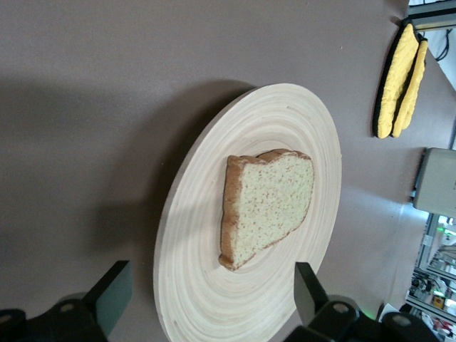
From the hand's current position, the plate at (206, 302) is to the left.
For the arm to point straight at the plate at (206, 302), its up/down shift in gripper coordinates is 7.8cm down.
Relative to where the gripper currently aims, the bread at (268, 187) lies 5.0cm right and 3.7cm up.
